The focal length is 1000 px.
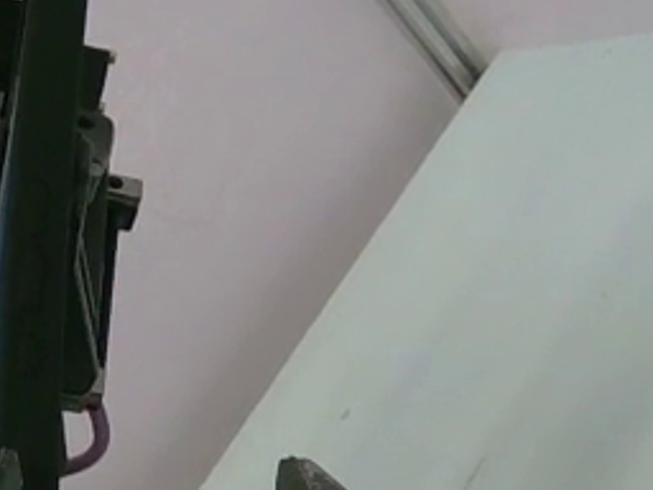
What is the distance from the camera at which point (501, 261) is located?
75.6 centimetres

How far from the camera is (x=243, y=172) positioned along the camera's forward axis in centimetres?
86.9

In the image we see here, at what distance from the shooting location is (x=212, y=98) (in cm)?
84.6

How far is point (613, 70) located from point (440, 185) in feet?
0.504

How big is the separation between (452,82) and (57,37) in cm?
81.7

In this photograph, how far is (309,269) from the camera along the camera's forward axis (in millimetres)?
917

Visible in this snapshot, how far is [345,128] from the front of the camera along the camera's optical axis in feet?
3.049

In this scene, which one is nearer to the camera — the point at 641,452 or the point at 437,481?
the point at 641,452

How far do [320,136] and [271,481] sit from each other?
0.321 m

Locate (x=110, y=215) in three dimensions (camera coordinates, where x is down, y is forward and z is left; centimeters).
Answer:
(-1.0, 32.7, 7.1)

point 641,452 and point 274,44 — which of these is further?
point 274,44

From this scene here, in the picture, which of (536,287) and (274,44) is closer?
(536,287)

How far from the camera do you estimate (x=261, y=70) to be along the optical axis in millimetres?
872

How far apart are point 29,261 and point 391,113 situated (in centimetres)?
80.2

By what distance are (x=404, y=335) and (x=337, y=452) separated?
0.104 meters

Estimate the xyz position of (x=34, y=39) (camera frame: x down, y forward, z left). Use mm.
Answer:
(-41, 197, 58)

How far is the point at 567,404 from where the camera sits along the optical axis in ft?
2.066

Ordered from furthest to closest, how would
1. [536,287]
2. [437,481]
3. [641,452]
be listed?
[536,287] → [437,481] → [641,452]

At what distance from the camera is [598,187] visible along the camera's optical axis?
0.745 meters

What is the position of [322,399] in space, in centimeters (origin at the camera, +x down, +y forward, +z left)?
(12.0, 77.7, 0.4)

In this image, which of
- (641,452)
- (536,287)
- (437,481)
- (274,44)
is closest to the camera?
(641,452)

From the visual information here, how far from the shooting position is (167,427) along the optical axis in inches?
33.09

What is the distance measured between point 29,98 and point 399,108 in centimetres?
79.0
